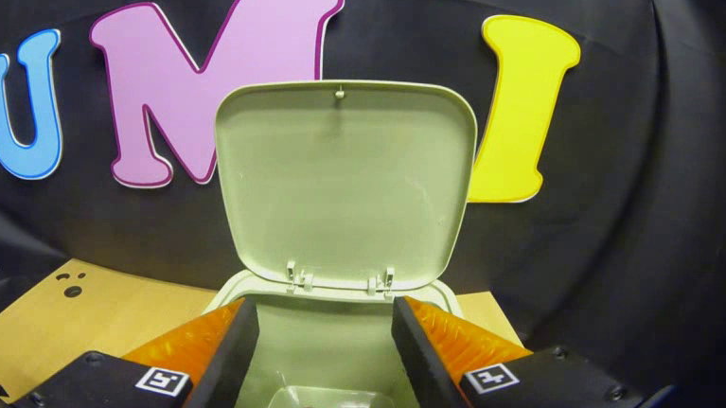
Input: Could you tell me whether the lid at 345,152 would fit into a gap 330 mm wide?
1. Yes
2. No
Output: 1
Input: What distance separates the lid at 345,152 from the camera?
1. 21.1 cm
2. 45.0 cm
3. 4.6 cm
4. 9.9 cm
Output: 1
